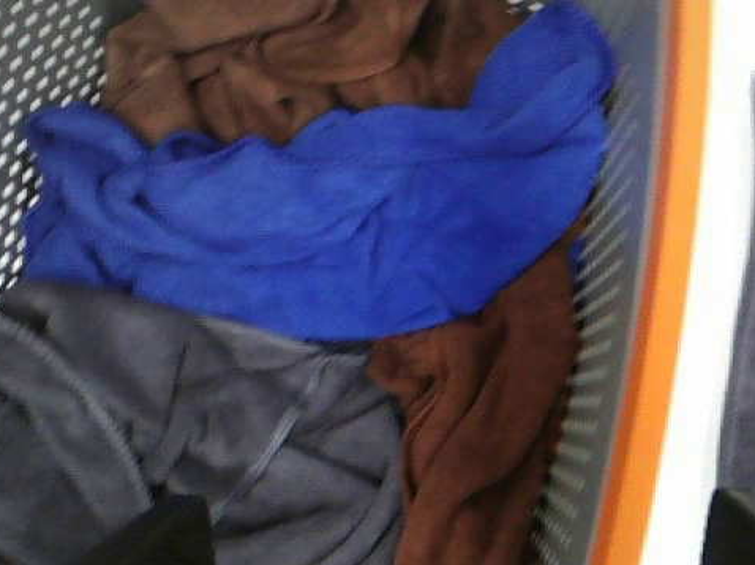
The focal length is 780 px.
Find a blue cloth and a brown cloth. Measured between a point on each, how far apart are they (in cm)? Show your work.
Blue cloth: pixel (381, 224), depth ≈ 36.8 cm
Brown cloth: pixel (229, 70), depth ≈ 35.9 cm
Offset across the image ≈ 9.7 cm
Depth offset = 36.8 - 35.9 = 0.9 cm
Total distance = √(offset across the image² + depth offset²) = √(9.7² + 0.9²) = 9.7 cm
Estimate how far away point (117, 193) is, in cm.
34.8
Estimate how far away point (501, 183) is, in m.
0.34
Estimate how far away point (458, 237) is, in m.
0.35
